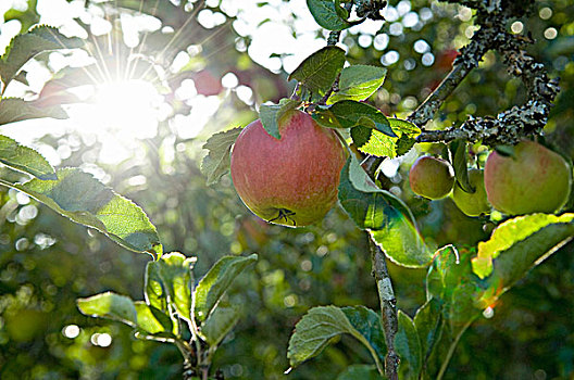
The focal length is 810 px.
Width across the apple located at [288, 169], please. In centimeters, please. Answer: 7.2 cm
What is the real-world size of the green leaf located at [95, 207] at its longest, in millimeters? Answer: 101 mm
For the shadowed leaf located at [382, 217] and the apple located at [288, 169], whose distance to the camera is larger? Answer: the apple
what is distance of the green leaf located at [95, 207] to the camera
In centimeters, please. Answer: 49.2 cm
